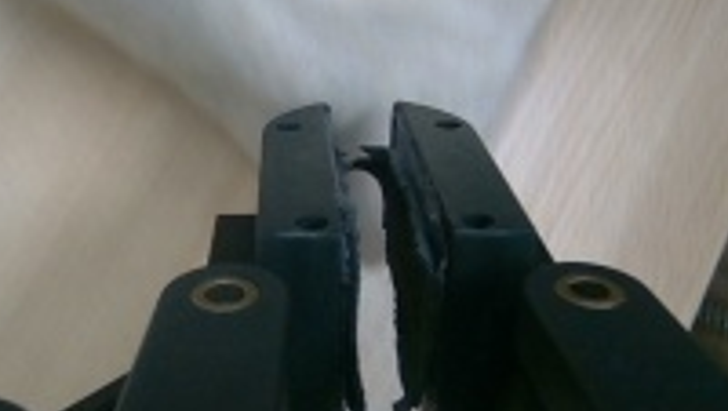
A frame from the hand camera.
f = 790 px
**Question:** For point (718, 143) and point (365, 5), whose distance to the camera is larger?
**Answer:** Point (718, 143)

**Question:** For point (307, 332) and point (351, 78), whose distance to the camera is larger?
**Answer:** Point (351, 78)

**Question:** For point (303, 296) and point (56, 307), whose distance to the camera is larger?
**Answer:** Point (56, 307)

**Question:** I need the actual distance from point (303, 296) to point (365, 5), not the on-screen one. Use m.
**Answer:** 0.063 metres

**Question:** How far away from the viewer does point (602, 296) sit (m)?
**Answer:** 0.077 metres

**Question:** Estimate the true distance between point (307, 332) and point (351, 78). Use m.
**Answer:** 0.055 metres

